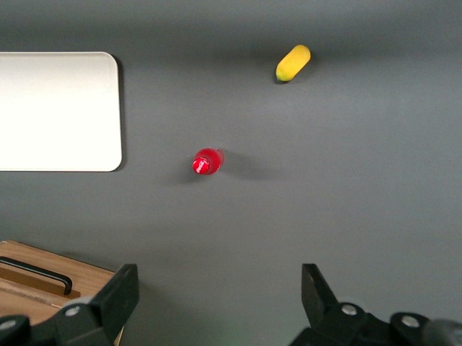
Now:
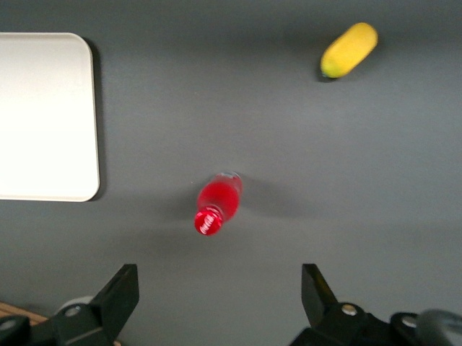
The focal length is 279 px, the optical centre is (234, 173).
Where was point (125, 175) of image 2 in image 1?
[141, 151]
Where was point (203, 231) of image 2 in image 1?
[198, 171]
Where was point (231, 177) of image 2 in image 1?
[216, 149]
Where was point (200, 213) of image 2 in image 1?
[195, 161]
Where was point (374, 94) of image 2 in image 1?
[313, 92]
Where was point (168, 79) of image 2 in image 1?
[171, 83]
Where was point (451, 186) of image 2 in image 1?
[369, 154]
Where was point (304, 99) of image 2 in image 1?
[266, 95]
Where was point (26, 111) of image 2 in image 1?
[69, 106]
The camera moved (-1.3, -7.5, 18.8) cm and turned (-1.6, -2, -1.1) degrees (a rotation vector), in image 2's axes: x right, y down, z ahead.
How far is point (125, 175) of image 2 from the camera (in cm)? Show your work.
In image 1: (141, 151)
Lens distortion: small
Without the rotation = (141, 151) rotated by (1.6, 2, 1.1) degrees = (152, 142)
Disparity in y = 142 - 175 = -33 px
Pixels from centre = 142 - 173 = -31 px
Depth = (focal length * move down - pixels from centre * move ahead) / disparity = (279 * (-7.5) - (-31) * 18.8) / (-33) = (-2092.5 - (-582.8)) / (-33) = -1509.7 / (-33) = 45.7 cm
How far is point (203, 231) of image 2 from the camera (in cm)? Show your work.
In image 1: (198, 171)
Lens distortion: small
Without the rotation = (198, 171) rotated by (1.6, 2, 1.1) degrees = (208, 163)
Disparity in y = 163 - 231 = -68 px
Pixels from centre = 163 - 173 = -10 px
Depth = (focal length * move down - pixels from centre * move ahead) / disparity = (279 * (-7.5) - (-10) * 18.8) / (-68) = (-2092.5 - (-188)) / (-68) = -1904.5 / (-68) = 28.0 cm
